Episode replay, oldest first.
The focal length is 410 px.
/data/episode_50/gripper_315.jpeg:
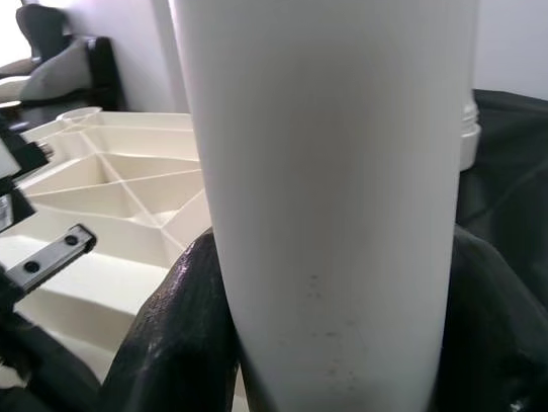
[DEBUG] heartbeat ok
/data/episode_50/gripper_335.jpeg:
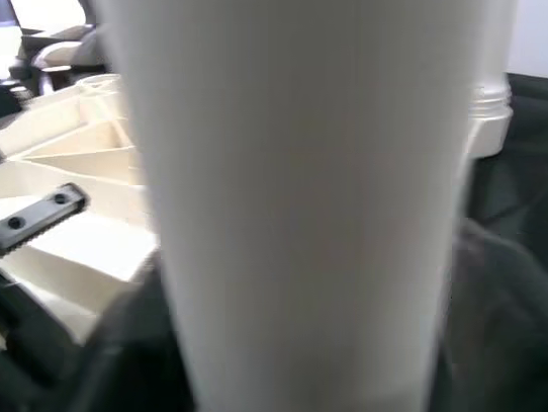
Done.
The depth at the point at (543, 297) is 6 cm.
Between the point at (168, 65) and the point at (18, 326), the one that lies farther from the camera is the point at (18, 326).
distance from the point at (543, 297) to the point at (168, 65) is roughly 6 cm
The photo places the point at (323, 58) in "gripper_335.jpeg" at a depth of 4 cm.
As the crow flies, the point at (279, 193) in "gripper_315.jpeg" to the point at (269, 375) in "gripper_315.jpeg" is 3 cm.
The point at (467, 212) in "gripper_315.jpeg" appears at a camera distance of 32 cm.
